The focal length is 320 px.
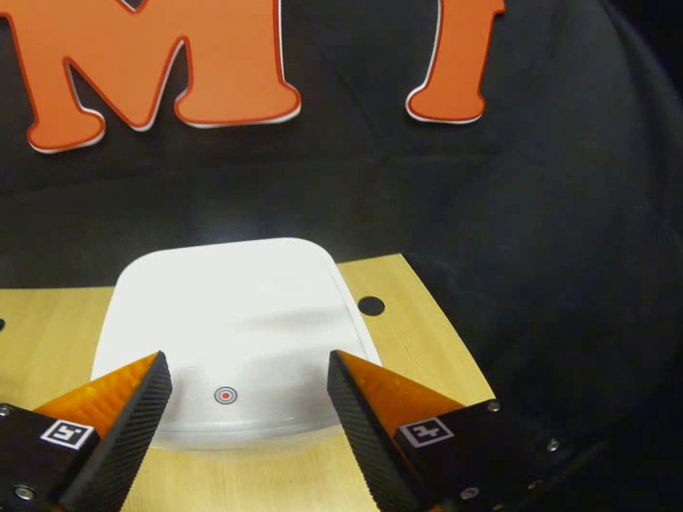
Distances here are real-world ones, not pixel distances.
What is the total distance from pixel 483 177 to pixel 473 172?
0.034 meters

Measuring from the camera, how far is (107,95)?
211mm

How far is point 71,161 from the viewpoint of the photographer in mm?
256

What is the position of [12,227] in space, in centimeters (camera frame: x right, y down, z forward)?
(-54.0, -4.1, 28.9)

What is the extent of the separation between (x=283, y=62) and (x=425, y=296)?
516mm

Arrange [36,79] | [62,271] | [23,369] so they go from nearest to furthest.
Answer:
1. [36,79]
2. [23,369]
3. [62,271]

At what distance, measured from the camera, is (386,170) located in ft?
1.495

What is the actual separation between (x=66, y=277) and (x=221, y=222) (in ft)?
1.219

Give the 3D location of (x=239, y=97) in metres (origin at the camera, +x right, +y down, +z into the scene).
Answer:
(-0.100, -0.196, 0.280)

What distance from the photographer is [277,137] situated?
34.6cm

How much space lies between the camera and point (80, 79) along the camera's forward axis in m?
0.180

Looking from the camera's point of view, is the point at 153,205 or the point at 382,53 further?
the point at 153,205

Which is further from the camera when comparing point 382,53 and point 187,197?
point 187,197

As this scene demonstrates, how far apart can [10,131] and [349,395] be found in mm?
463

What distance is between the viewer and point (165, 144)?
0.297m

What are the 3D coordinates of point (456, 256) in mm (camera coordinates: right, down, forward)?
(270, 7, 679)

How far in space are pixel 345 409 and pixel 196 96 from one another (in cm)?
33.9

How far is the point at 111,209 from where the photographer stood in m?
0.346

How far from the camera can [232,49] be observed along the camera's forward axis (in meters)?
0.231

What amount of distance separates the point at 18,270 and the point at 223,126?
1.850 feet

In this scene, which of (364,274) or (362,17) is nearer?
(362,17)

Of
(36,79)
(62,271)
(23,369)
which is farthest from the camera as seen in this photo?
(62,271)

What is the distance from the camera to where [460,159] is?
48.1 centimetres
